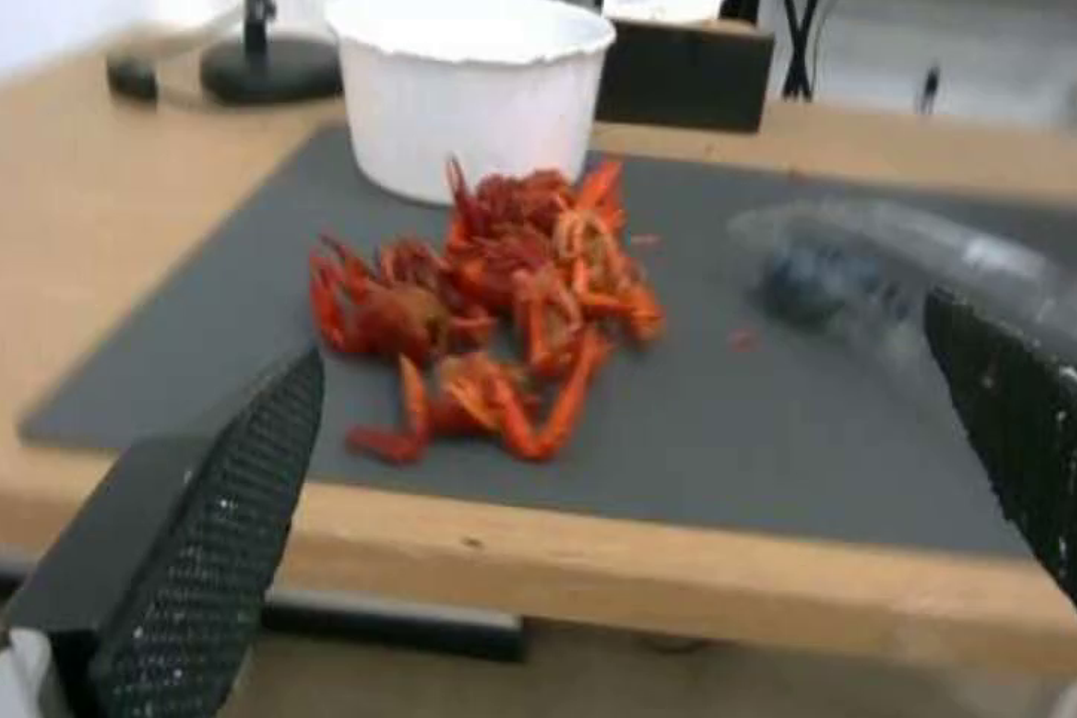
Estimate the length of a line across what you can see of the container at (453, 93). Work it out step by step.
Actual size ≈ 18.4 cm
Opposite edges: (345, 90), (593, 99)
Apparent size = √((593 - 345)² + (99 - 90)²) = 248 px
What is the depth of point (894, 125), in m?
0.82
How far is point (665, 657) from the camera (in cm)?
123.5
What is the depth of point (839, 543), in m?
0.30
